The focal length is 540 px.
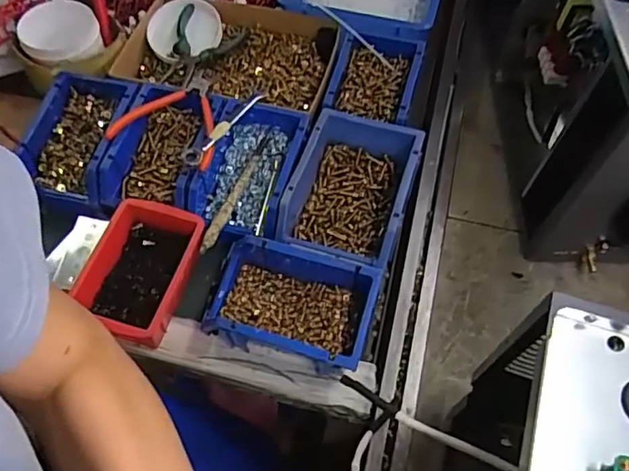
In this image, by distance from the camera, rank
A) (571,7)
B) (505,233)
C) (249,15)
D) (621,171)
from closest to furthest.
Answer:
1. (621,171)
2. (571,7)
3. (505,233)
4. (249,15)

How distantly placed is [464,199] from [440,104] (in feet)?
0.535

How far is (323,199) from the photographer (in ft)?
2.082

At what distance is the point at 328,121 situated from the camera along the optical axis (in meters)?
0.632

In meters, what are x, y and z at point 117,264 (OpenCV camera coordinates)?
(-0.219, 0.032, 0.596)

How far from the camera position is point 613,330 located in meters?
0.341

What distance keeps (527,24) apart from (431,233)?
0.313m

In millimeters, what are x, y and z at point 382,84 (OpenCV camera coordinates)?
(84, -188, 691)

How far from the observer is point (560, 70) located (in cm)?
62.2

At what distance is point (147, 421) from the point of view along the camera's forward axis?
0.289 m

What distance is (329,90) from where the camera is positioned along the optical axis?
26.03 inches

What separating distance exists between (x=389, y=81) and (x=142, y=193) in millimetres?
334

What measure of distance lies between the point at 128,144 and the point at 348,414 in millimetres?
386

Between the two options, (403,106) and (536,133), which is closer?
(403,106)

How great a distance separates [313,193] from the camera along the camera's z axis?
2.085 ft

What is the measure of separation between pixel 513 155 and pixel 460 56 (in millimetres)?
208

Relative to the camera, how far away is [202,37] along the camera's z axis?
757 mm

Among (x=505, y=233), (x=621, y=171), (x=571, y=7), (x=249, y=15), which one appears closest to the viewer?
(x=621, y=171)

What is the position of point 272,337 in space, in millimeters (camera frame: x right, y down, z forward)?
(-39, 94, 495)

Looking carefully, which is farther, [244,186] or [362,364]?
[244,186]

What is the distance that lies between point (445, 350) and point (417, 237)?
0.146 meters

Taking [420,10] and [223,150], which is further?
[420,10]

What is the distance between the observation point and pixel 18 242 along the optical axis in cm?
24.9
